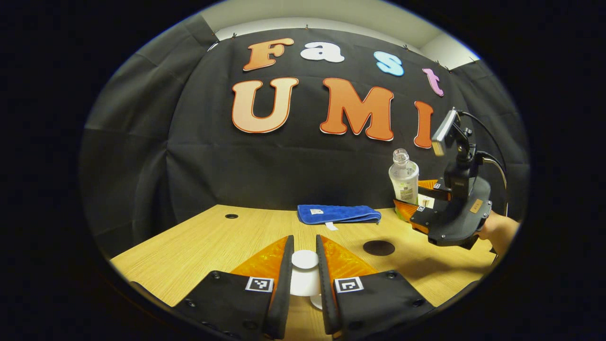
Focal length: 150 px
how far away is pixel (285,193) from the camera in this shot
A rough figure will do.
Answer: approximately 69 centimetres
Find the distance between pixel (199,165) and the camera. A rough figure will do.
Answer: approximately 59 centimetres
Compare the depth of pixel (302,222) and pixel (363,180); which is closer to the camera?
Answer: pixel (302,222)
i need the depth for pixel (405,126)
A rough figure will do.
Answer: approximately 59 centimetres
